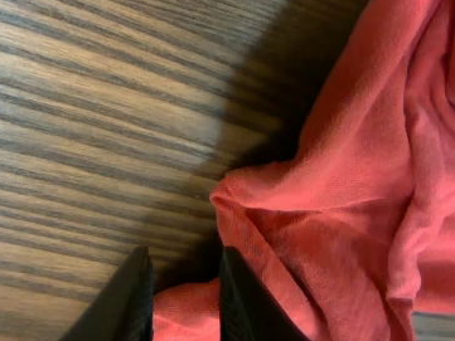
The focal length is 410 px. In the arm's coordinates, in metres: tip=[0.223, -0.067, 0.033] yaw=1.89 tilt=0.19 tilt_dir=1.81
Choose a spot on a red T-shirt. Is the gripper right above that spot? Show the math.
Red T-shirt: at (422, 214)
Going straight down, the gripper lands at: (159, 157)
Offset right in the picture: about 0.090 m
Offset up in the picture: about -0.020 m
Picture right, in the arm's axes = (cos(yaw), sin(yaw)) = (cos(1.89), sin(1.89)) = (-0.314, 0.949)
Picture up, in the arm's axes = (-sin(yaw), cos(yaw)) = (-0.949, -0.314)
Move = offset right * picture right + offset up * picture up = 0.090 * (-0.314, 0.949) + (-0.020) * (-0.949, -0.314) = (-0.009, 0.092) m
Goal = tip + move = (0.223, -0.067) + (-0.009, 0.092) = (0.214, 0.025) m
Distance to move = sqrt((-0.009)^2 + 0.092^2) = 0.092 m
Lined up (within 0.02 m)? 0.092 >= 0.02, so no
